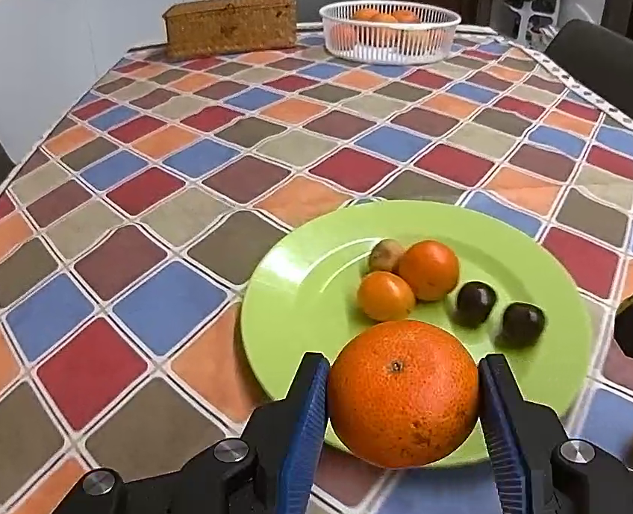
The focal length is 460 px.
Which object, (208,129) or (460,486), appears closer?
(460,486)

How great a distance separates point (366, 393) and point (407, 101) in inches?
21.73

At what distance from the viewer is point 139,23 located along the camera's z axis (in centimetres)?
163.8

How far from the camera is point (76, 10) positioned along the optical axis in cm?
143.8

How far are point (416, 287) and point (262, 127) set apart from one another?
0.327 m

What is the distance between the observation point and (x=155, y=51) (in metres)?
0.880

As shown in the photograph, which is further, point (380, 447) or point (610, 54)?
point (610, 54)

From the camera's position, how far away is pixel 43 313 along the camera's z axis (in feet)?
1.023

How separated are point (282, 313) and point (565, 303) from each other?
18.4cm

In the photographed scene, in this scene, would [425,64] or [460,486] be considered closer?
[460,486]

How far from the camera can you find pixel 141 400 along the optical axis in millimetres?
255

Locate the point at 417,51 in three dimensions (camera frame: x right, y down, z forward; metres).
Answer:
(0.167, -0.363, 0.735)

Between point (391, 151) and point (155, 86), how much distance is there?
44.4 cm

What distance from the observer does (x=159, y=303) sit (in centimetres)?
31.6

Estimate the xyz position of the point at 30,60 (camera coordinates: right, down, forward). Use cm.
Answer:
(-95.9, -61.0, 118.1)

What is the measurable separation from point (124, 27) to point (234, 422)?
1.905 m

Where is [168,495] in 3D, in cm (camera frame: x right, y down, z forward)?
(-3.0, 4.5, 7.6)

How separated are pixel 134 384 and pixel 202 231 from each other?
0.499 feet

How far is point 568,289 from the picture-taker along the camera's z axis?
276 millimetres

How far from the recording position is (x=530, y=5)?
1689 millimetres

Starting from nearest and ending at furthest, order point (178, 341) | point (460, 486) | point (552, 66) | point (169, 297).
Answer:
point (460, 486) → point (178, 341) → point (169, 297) → point (552, 66)

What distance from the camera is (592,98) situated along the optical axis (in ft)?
2.023

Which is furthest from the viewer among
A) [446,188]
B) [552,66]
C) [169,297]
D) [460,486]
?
[552,66]
